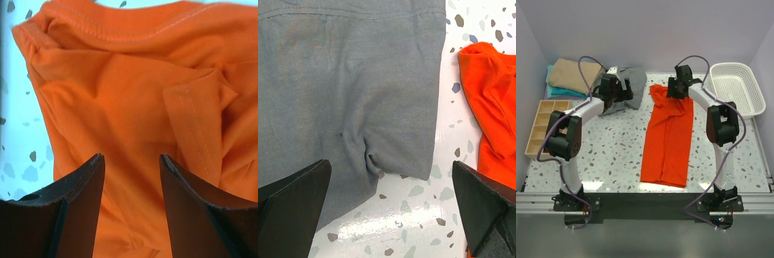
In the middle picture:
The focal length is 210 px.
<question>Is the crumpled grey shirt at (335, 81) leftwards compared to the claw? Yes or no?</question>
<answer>Yes.</answer>
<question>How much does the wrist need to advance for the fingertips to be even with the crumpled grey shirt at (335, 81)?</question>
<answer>Still 10.0 cm.</answer>
